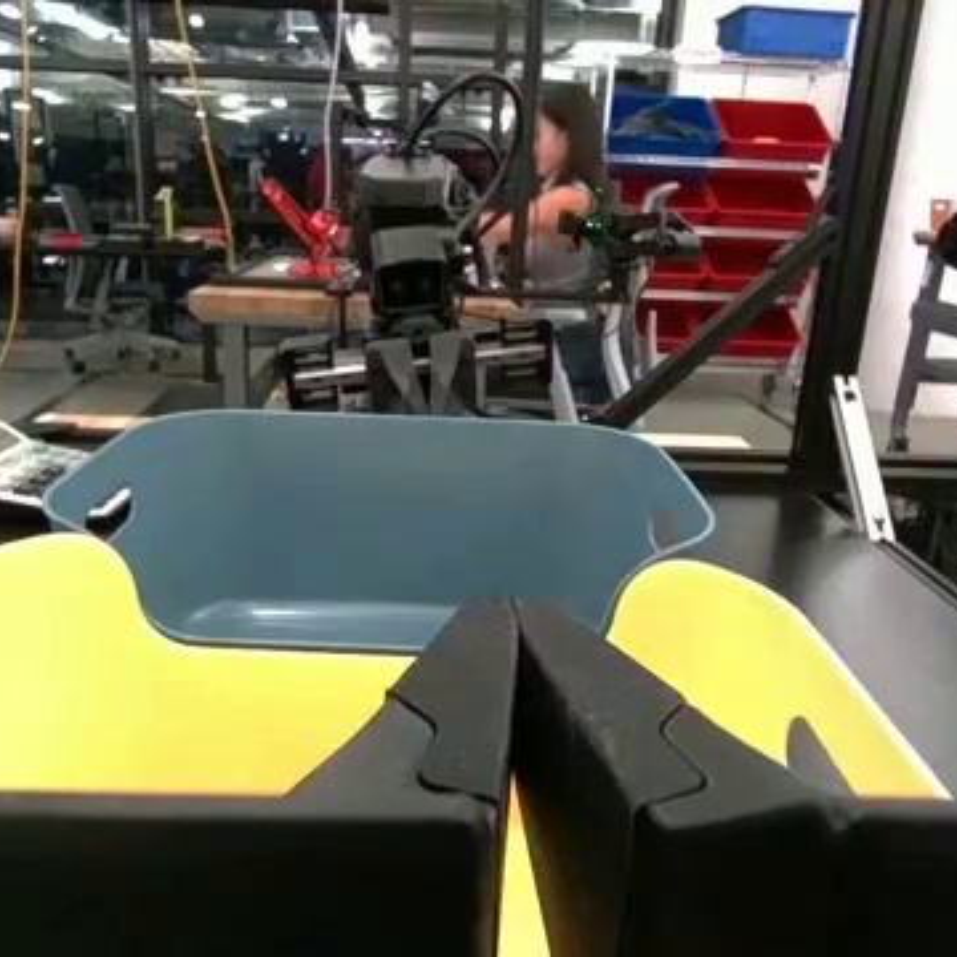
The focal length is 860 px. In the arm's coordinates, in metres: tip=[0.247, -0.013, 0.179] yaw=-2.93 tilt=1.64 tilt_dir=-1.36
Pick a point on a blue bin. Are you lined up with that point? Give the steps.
Blue bin: pixel (325, 527)
Where the gripper would land if lowered vertically: below the picture
Offset right in the picture ~ -0.075 m
Offset up in the picture ~ 0.404 m
Picture right, in the arm's axes = (cos(yaw), sin(yaw)) = (cos(-2.93), sin(-2.93)) = (-0.978, -0.210)
Picture up, in the arm's axes = (-sin(yaw), cos(yaw)) = (0.210, -0.978)
Move = offset right * picture right + offset up * picture up = -0.075 * (-0.978, -0.210) + 0.404 * (0.210, -0.978) = (0.158, -0.379) m
Goal = tip + move = (0.247, -0.013) + (0.158, -0.379) = (0.405, -0.392) m
Length of the move = sqrt(0.158**2 + (-0.379)**2) = 0.411 m
Lined up (within 0.02 m)? 0.411 >= 0.02, so no
